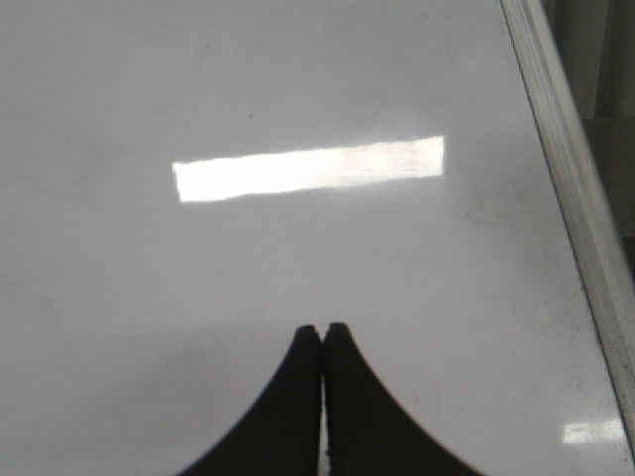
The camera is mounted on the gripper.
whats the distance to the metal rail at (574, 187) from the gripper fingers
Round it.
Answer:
15 cm.
